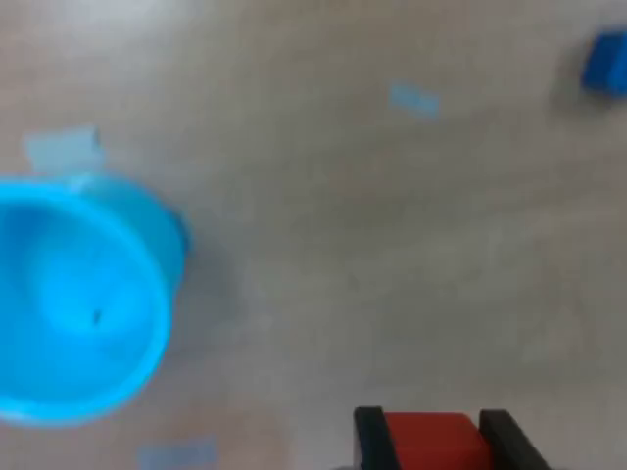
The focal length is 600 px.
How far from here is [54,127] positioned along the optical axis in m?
0.273

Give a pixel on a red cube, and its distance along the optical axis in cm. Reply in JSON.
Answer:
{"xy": [432, 440], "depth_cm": 14.9}

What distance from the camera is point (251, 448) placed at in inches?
12.98

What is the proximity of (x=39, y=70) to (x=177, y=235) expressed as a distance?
3.65 inches

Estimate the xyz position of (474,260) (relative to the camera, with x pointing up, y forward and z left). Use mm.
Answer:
(-12, 296, -80)

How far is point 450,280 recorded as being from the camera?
11.79 inches

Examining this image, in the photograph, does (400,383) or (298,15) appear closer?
(298,15)

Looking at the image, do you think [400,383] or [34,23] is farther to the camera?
[400,383]

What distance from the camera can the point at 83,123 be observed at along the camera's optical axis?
10.72 inches

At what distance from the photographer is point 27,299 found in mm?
282

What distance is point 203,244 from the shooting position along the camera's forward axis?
0.291 meters

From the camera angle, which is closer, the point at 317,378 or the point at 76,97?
the point at 76,97

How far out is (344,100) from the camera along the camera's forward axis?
10.66 inches

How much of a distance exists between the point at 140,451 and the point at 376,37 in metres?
0.246

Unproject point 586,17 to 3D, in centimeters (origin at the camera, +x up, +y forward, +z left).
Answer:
(9.5, 26.2, -11.8)

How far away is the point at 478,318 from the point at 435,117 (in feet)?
0.346

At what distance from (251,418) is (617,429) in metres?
0.200

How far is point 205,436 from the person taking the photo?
326 mm
